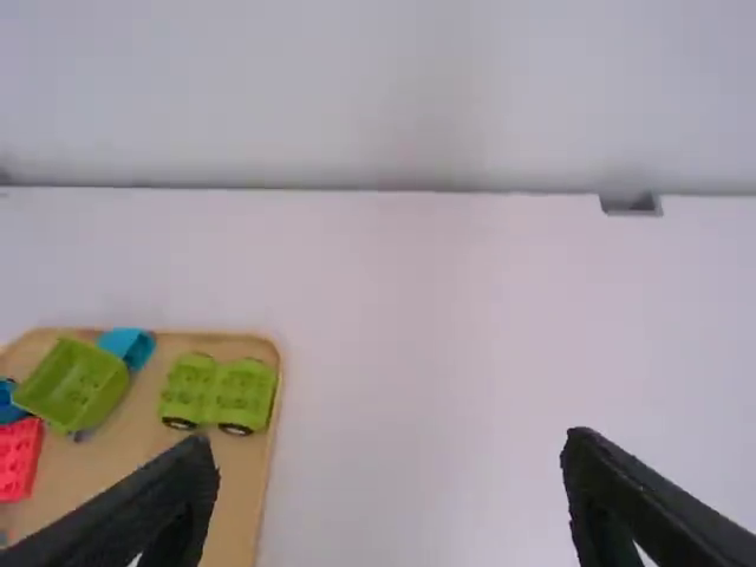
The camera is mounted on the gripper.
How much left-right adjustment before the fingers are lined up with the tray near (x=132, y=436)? Left 21.8 centimetres
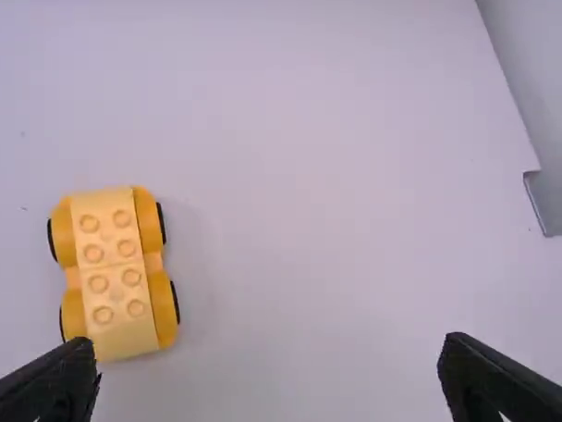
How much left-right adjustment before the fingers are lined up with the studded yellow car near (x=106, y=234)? Left 8.4 centimetres
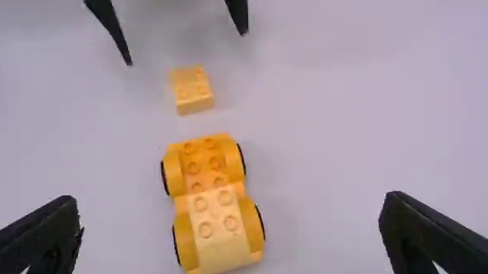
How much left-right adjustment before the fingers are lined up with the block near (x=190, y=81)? Left 3.6 centimetres
